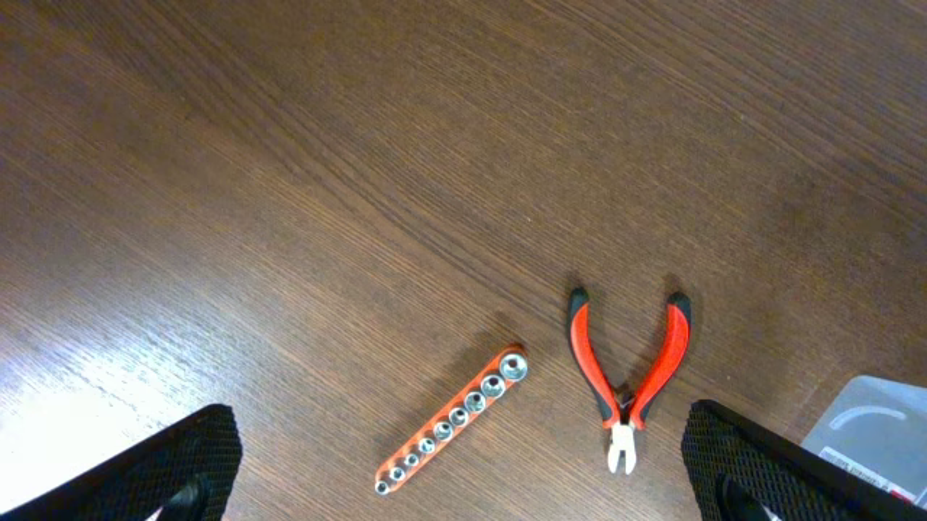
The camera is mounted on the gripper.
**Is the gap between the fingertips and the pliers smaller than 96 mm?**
No.

